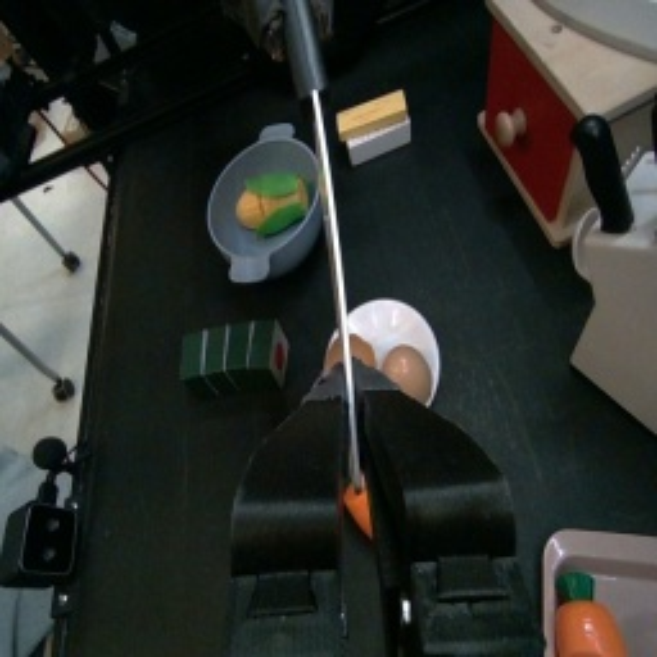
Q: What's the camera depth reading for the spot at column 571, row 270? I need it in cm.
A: 37.2 centimeters
